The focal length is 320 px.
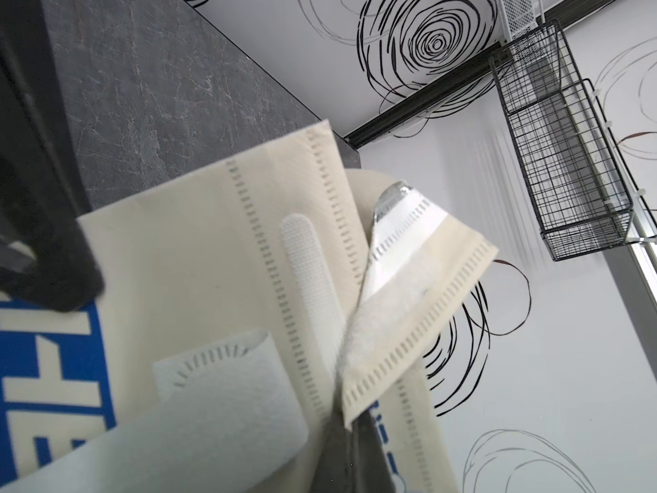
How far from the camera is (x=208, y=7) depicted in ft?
1.684

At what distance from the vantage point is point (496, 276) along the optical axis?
0.556m

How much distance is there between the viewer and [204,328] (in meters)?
0.094

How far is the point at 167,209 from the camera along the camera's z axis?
0.311 feet

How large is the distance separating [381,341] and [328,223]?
0.112ft

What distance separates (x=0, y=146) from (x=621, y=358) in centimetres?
62.4

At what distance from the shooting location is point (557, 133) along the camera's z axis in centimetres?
50.6

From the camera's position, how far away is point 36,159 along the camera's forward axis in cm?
8.4

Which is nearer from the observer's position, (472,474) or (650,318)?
(650,318)

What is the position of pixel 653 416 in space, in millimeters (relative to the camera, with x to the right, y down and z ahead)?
(429, 209, 396)

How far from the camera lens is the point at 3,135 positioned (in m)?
0.077

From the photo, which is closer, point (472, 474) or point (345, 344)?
point (345, 344)

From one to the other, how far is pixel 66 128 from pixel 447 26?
0.654 meters

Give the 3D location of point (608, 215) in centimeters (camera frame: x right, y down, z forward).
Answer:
(29.7, -3.1, 31.9)

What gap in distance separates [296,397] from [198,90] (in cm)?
42.0

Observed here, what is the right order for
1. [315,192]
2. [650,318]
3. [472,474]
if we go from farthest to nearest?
[472,474], [650,318], [315,192]

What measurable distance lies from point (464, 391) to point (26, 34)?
62.7cm

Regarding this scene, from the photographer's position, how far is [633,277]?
1.392ft

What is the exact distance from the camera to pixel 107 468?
0.086 m

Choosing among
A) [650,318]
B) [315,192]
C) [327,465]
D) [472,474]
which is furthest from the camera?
[472,474]

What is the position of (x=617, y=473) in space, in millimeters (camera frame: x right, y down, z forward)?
(390, 284, 409)

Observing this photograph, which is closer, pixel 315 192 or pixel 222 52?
pixel 315 192
